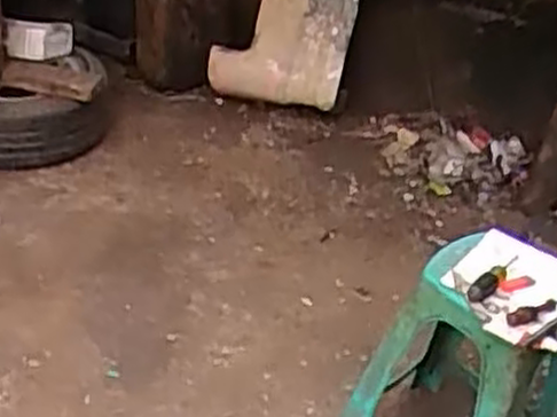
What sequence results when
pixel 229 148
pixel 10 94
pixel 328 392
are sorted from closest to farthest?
pixel 328 392 → pixel 10 94 → pixel 229 148

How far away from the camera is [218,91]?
9.162 feet

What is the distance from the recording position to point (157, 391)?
184.1 cm

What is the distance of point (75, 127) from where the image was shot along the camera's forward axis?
2.378 m

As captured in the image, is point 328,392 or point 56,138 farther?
point 56,138

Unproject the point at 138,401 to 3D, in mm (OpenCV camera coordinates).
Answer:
(-283, 390, 1811)

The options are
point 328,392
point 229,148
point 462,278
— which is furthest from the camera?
point 229,148

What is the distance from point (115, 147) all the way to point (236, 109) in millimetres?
542

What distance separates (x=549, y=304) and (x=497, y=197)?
1.135 m

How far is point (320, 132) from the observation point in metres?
2.770

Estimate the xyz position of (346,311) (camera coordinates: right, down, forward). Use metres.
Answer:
(0.157, 0.237, 2.104)

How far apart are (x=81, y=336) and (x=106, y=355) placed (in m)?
0.084

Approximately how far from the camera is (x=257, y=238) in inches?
91.28

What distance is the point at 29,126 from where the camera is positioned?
2367 millimetres

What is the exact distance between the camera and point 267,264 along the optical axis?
2.208 m

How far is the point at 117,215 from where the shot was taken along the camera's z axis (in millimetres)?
2270

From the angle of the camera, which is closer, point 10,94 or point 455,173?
point 10,94

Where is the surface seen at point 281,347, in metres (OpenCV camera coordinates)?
(0.006, 0.320, 2.080)

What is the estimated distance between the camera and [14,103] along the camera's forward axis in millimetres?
2357

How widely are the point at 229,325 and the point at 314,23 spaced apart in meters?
1.071

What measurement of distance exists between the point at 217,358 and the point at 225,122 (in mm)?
1067

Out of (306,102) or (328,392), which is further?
(306,102)

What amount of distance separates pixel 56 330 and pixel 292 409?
1.819 ft
